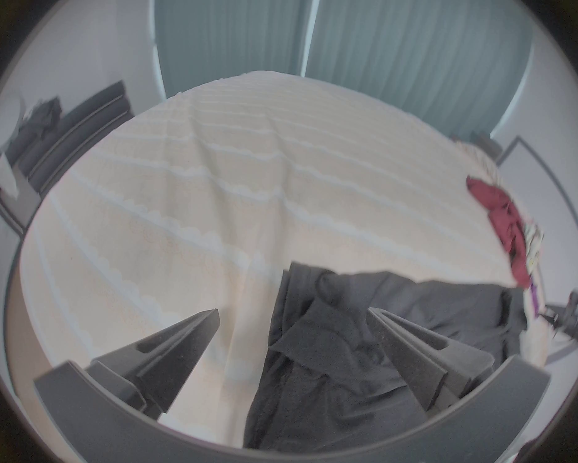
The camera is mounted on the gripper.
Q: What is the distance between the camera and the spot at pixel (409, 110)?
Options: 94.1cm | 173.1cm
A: 94.1cm
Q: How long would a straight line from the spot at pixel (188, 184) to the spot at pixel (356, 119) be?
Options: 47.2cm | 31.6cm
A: 47.2cm
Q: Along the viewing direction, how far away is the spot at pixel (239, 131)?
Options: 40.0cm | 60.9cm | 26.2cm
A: 26.2cm
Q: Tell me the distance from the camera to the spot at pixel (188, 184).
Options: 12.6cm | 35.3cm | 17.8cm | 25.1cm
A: 17.8cm
